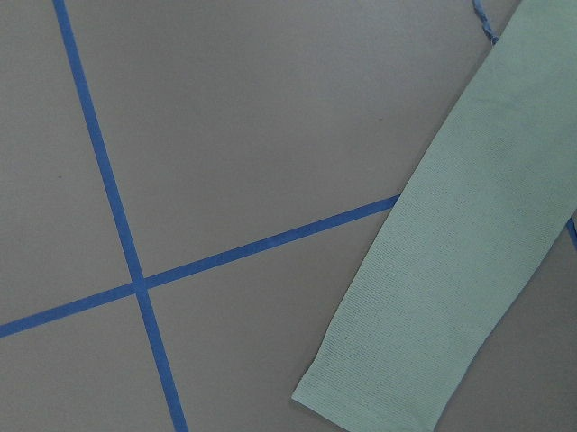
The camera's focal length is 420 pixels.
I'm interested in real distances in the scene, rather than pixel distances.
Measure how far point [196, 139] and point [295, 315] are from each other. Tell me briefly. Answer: Best guess: 183 millimeters.
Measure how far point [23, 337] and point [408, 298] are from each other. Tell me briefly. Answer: Best guess: 331 millimeters.
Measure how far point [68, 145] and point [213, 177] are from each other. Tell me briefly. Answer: Best guess: 132 millimeters.
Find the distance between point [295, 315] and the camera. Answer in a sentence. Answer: The depth is 370 millimeters.
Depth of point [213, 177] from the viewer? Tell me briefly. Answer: About 383 millimeters from the camera.
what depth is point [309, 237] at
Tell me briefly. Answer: Maybe 382 millimeters.
